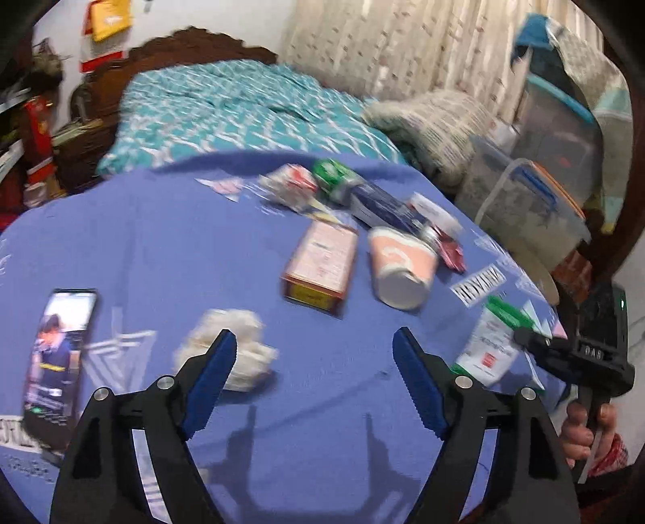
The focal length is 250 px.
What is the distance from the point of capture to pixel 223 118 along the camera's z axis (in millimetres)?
737

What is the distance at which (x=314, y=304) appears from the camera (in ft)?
0.746

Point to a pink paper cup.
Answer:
[404, 266]

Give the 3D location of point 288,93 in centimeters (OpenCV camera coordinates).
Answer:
(-17.2, -106.5, 119.9)

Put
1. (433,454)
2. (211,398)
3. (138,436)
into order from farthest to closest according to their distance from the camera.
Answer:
(433,454) > (138,436) > (211,398)

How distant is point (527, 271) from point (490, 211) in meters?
0.207

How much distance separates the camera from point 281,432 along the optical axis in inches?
5.69

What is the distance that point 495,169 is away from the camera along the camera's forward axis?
0.519 metres

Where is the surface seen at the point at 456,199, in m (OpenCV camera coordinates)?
(0.456, -0.234, 0.697)

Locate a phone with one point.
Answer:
[60, 354]

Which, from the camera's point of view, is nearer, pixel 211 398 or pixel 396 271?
pixel 211 398

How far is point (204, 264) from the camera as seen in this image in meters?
0.239

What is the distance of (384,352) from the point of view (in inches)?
8.20

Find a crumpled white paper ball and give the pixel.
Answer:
[242, 346]

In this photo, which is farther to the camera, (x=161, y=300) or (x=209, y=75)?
(x=209, y=75)

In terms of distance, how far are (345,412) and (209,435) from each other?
10.1 centimetres

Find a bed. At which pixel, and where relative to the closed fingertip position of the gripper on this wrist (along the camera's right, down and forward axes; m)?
[225, 113], offset (-0.363, -0.666, 0.663)

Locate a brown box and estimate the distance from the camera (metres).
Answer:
(322, 262), 0.240 metres

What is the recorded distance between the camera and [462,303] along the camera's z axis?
27.6 centimetres

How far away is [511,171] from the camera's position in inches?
18.21

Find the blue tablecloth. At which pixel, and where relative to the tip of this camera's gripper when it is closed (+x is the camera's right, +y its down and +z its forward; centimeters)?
(161, 241), offset (-18.2, -7.0, 11.6)

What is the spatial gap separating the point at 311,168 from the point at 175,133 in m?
0.439

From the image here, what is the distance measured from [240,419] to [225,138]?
668mm
